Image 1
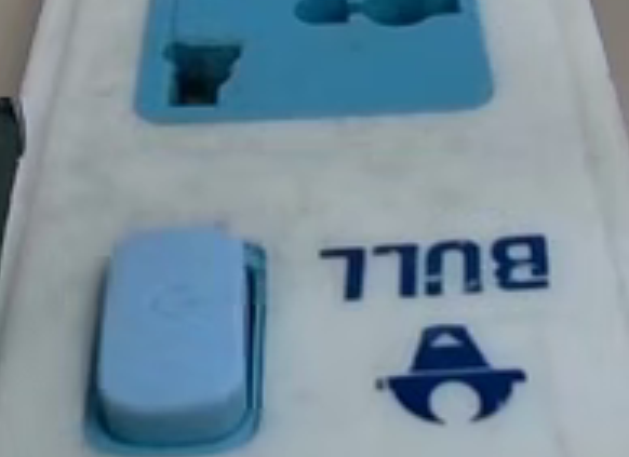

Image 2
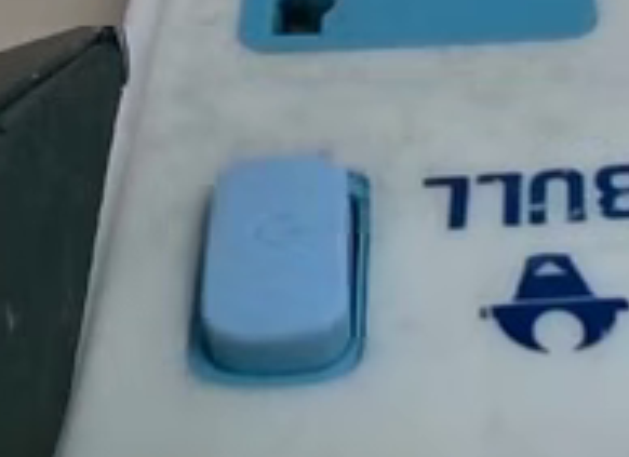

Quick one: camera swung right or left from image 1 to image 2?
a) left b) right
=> a)
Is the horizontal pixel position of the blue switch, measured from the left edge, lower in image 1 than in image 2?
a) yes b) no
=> a)
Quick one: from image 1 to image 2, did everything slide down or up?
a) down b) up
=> b)
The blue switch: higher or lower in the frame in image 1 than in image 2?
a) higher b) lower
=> b)
